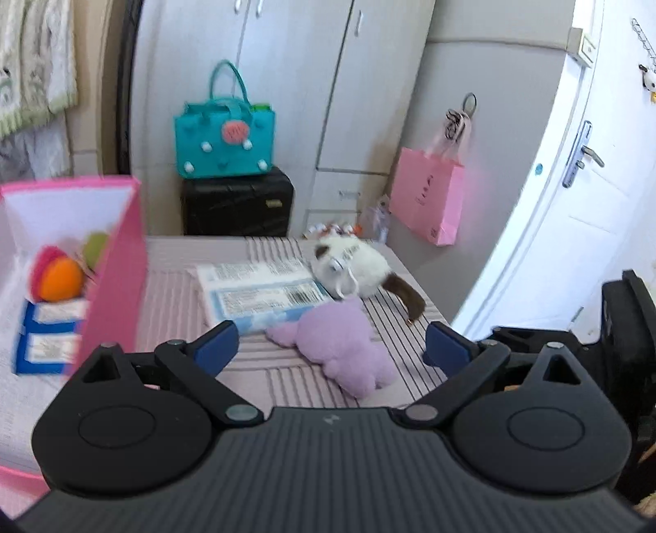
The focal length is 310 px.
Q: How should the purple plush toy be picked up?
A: Squeeze it gently around the middle of its soft body and lift straight up.
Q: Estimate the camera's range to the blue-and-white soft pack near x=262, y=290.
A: 305 mm
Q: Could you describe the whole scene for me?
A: A striped tabletop holds a pink box, a flat white and blue packet and some soft toys, with dark gripper parts in the foreground. Behind it are pale cupboards, a teal handbag on top of a black case, and a pink bag hanging near a white door.
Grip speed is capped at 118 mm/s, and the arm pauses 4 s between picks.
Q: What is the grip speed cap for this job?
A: 118 mm/s
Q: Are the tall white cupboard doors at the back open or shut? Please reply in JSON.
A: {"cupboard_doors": "shut"}
